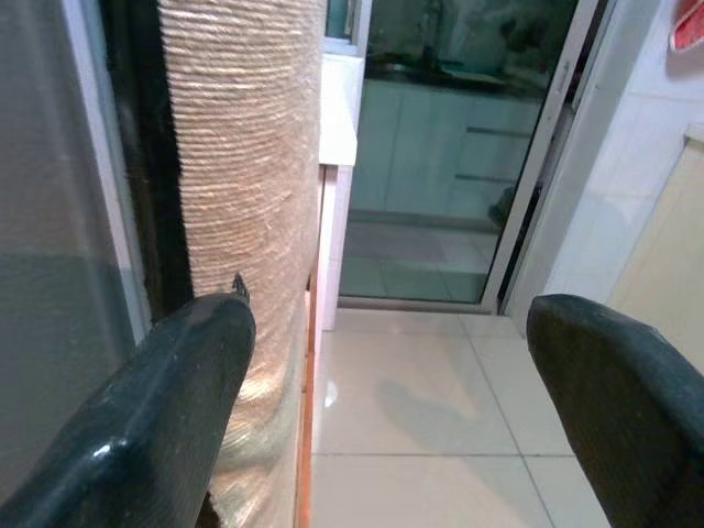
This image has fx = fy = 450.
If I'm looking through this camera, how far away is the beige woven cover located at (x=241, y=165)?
The depth is 10.4 centimeters.
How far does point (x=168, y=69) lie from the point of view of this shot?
Depth: 8.7 centimeters.
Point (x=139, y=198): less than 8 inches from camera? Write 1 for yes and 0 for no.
1
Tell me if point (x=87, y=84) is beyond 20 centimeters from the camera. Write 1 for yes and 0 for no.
0
